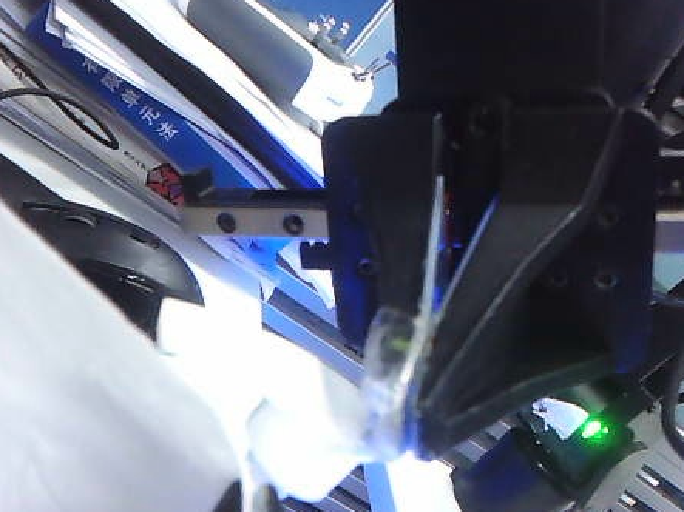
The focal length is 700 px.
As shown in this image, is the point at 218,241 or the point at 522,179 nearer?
the point at 522,179

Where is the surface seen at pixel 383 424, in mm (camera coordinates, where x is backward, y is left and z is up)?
(-103, -6, -24)

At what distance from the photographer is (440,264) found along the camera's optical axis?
0.436 ft

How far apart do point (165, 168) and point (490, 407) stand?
16.57 inches

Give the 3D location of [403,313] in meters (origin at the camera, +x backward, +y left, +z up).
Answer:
(-0.115, -0.010, -0.009)

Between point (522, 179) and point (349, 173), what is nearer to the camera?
point (522, 179)

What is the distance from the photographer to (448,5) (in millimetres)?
168

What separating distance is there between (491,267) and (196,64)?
37.0cm

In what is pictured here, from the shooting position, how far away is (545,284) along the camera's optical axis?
0.163 metres

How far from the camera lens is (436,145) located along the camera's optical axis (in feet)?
0.508

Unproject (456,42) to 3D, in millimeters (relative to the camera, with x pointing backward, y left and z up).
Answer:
(-172, -28, 53)

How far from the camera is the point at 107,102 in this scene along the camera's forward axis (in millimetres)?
461

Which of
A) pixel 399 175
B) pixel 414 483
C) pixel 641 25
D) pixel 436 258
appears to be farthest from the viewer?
pixel 414 483

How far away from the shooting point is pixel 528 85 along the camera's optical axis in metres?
0.171

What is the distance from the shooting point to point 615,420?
432 mm

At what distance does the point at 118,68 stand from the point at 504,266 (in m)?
0.373

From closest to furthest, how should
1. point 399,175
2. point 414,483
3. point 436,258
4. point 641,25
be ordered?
point 436,258 → point 399,175 → point 641,25 → point 414,483

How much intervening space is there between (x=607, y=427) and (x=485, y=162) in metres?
0.319

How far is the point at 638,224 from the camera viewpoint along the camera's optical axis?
0.498 ft

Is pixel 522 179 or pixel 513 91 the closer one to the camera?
pixel 522 179

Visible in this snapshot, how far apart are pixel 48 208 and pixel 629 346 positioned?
30.5 cm

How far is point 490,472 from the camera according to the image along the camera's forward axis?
0.484 m

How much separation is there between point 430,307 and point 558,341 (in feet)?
0.174
